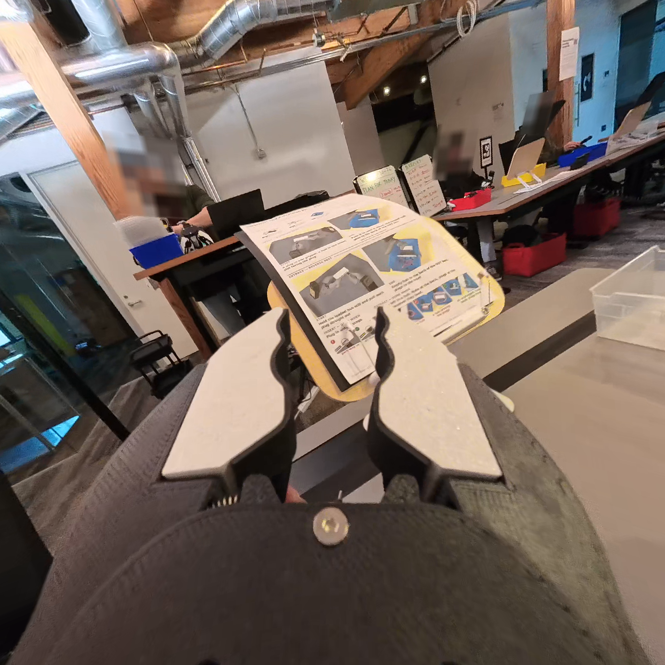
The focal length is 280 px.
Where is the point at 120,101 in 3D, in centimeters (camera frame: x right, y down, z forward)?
(-215.5, -234.8, 283.4)

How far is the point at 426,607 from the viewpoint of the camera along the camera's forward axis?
0.040 meters

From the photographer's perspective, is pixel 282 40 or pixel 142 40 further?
pixel 282 40

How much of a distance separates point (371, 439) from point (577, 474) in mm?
424

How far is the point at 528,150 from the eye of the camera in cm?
218.2

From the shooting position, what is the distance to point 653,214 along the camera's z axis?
277.6 centimetres

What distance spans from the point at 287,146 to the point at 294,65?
0.939m

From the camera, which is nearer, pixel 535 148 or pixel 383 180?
pixel 383 180

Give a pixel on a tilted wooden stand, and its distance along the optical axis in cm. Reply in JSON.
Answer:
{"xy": [321, 373], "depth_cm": 37.9}

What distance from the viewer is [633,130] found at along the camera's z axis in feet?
8.552

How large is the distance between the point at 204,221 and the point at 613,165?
3.446 meters

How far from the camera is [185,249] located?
1394mm

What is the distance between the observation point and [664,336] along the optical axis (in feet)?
1.455

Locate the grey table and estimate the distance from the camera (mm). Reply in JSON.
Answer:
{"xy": [575, 414], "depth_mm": 415}

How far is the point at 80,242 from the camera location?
10.040 feet

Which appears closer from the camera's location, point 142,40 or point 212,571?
point 212,571

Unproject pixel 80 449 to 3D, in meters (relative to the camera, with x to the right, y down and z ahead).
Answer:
(-2.287, 1.060, 2.529)

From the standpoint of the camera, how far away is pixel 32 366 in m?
2.924

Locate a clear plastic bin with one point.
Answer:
(633,295)

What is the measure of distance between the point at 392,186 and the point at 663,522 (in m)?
1.542
